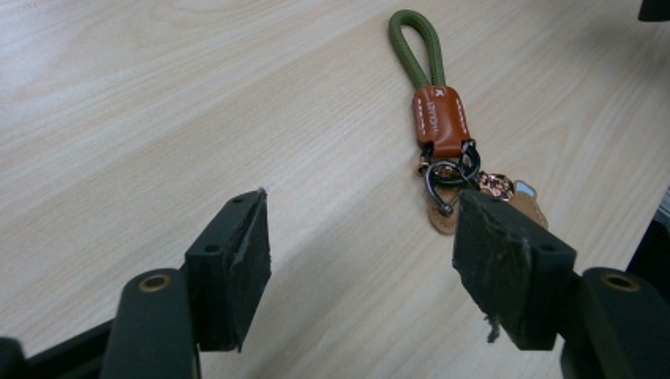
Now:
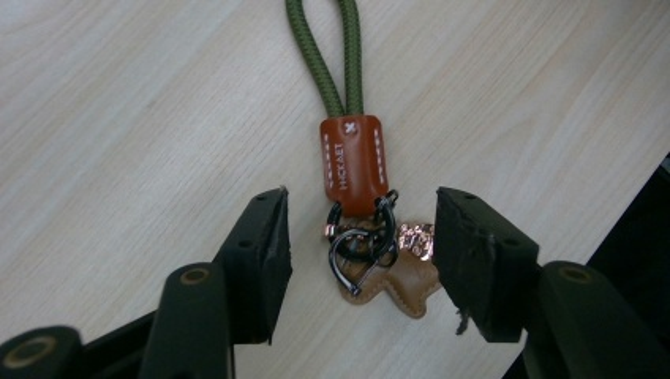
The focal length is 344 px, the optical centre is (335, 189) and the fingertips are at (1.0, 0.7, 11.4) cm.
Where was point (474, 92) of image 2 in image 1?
[521, 101]
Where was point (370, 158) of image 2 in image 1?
[455, 116]
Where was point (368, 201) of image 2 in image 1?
[456, 141]
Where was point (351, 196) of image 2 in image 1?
[442, 137]
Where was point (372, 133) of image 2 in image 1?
[454, 101]
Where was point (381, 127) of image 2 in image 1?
[460, 100]
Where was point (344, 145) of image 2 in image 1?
[435, 103]
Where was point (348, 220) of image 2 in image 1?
[437, 158]
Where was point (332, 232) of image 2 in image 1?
[427, 163]
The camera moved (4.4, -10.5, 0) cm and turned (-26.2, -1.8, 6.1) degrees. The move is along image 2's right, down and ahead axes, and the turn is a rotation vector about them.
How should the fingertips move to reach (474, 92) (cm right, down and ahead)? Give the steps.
In image 1: (521, 101)
Lens distortion: small
With the camera's turn undone = (521, 101) rotated by (26.2, 1.8, -6.1) degrees = (570, -140)
Parallax in y = -140 - 92 = -232 px
Pixels from centre = -140 - 189 = -329 px
Depth = (focal length · move down - pixels from centre · move ahead) / parallax = (344 · (-10.5) - (-329) · 0) / (-232) = (-3612 - 0) / (-232) = -3612 / (-232) = 15.6 cm
Right of the camera = (x - centre x) · depth / focal length = (474 - 335) · 15.6 / 344 = 6.3 cm
Down from the camera = (y - centre y) · depth / focal length = (92 - 189) · 15.6 / 344 = -4.4 cm
Offset = (right, down, depth) - fingertips = (6.3, -4.4, 15.6) - (1.0, 0.7, 11.4) = (5.3, -5.1, 4.2) cm
Between the fingers? no
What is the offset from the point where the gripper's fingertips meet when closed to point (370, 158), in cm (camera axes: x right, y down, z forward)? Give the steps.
In image 1: (455, 116)
Lens distortion: small
With the camera's turn undone = (455, 116) rotated by (26.2, 1.8, -6.1) degrees = (480, -102)
Parallax in y = -102 - 158 = -260 px
Pixels from centre = -102 - 189 = -291 px
Depth = (focal length · move down - pixels from centre · move ahead) / parallax = (344 · (-10.5) - (-291) · 0) / (-260) = (-3612 - 0) / (-260) = -3612 / (-260) = 13.9 cm
Right of the camera = (x - centre x) · depth / focal length = (370 - 335) · 13.9 / 344 = 1.4 cm
Down from the camera = (y - centre y) · depth / focal length = (158 - 189) · 13.9 / 344 = -1.3 cm
Offset = (right, down, depth) - fingertips = (1.4, -1.3, 13.9) - (1.0, 0.7, 11.4) = (0.4, -2.0, 2.5) cm
Between the fingers? no
